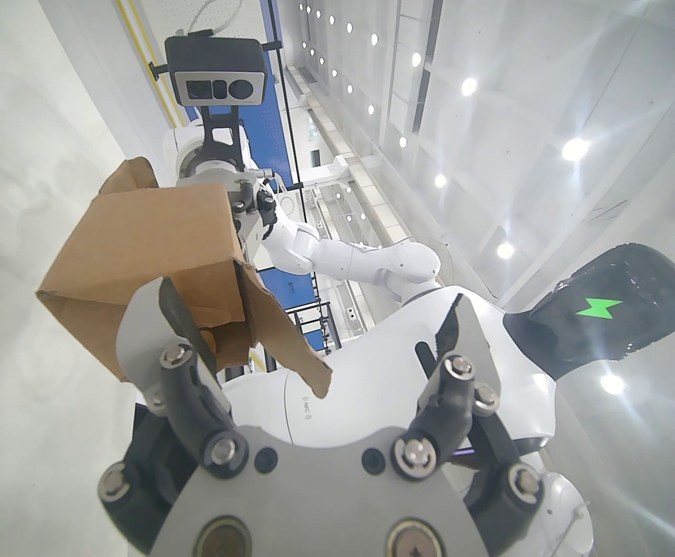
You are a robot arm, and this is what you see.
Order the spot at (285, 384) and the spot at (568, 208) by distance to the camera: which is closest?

The spot at (285, 384).

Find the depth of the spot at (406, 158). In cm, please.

502.6 cm.

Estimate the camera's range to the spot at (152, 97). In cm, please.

205.5 cm.

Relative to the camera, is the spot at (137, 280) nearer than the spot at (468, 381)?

No.

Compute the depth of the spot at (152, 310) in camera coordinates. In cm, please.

8.6 cm.

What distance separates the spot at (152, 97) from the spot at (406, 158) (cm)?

443.7 cm.

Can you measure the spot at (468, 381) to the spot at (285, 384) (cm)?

46.3 cm.

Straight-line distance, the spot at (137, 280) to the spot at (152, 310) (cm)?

3.2 cm.

